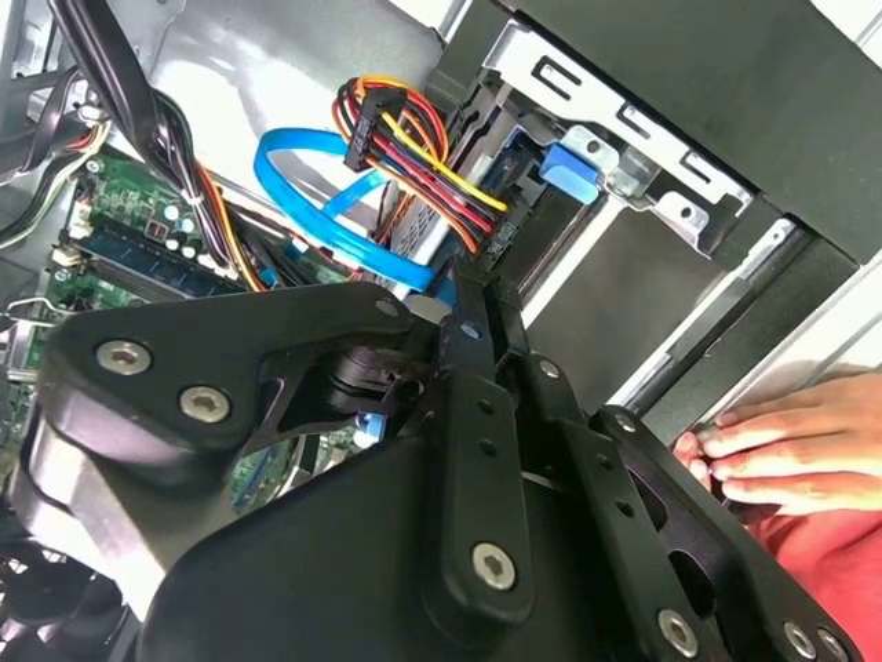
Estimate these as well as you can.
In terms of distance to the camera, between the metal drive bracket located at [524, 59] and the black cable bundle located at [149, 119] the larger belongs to the black cable bundle.
